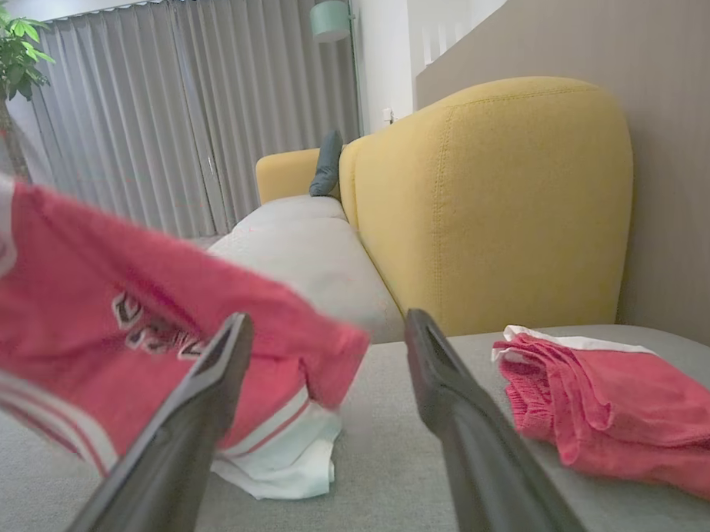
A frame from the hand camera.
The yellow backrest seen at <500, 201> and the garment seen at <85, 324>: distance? 50.4 cm
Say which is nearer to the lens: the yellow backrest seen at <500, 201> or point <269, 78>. The yellow backrest seen at <500, 201>
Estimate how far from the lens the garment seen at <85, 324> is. 24.4 cm
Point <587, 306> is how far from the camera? 60.0 cm
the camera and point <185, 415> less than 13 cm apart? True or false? True
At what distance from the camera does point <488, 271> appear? 56.8 cm
